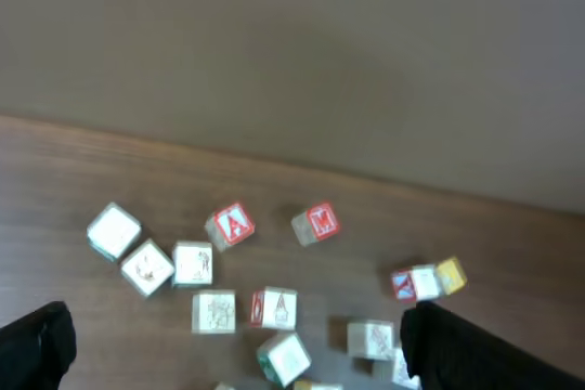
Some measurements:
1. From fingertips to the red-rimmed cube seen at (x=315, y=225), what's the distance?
Approx. 25.2 centimeters
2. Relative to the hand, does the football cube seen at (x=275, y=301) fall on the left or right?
Right
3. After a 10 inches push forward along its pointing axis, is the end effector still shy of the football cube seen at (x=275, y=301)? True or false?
False
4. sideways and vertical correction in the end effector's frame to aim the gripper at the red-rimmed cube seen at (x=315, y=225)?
7.0 centimeters right / 10.2 centimeters down
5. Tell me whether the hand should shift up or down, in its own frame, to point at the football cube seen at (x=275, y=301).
Down
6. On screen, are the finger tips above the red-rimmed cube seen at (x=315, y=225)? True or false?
False
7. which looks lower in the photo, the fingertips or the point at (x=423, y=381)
The point at (x=423, y=381)
